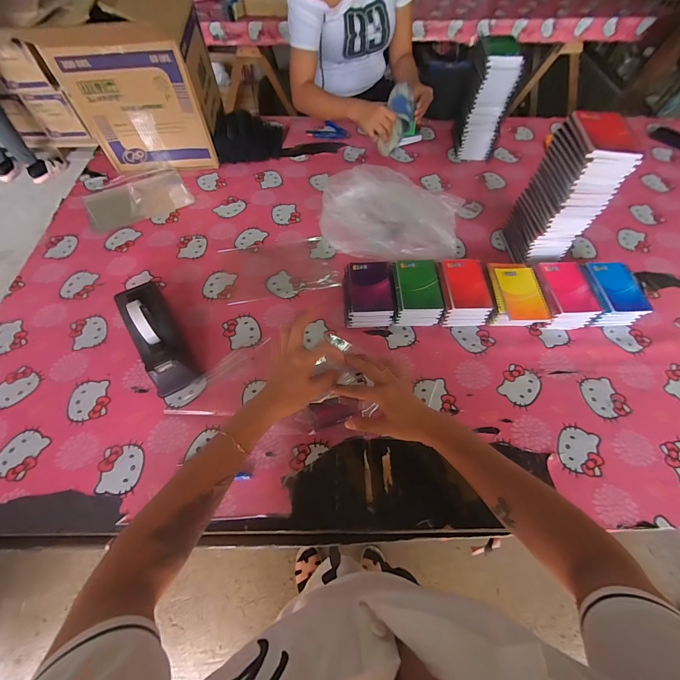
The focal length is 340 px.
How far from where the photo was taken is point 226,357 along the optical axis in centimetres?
66.9

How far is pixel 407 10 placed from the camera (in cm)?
104.3

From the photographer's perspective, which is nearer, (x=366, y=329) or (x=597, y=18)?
(x=366, y=329)

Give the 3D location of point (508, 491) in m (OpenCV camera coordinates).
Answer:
(0.199, 0.180, 0.398)

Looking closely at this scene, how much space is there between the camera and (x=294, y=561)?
1.235 metres

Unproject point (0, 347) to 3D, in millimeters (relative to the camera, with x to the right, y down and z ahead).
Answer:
(-695, 16, 688)

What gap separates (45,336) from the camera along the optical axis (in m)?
0.703

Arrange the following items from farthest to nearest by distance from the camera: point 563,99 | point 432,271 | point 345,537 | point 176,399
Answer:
point 563,99, point 432,271, point 176,399, point 345,537

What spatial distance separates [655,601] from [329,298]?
63.2 centimetres

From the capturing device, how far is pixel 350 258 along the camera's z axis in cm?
80.3

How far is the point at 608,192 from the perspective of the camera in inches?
24.35

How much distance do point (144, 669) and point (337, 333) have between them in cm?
54.2

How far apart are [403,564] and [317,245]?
119.6 cm

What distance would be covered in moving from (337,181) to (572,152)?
475 mm

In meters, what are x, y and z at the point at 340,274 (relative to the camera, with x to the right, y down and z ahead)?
(0.001, -0.152, 0.778)

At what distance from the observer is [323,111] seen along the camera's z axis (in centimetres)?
102.2

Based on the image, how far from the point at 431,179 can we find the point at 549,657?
1.039 metres

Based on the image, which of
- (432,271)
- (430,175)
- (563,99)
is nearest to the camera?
(432,271)

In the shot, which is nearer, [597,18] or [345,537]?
[345,537]

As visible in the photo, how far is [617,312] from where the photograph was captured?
69.1 centimetres

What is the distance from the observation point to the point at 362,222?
2.633 feet

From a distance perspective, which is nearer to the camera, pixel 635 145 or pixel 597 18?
pixel 635 145

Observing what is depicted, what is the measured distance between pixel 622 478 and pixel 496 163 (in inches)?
36.21
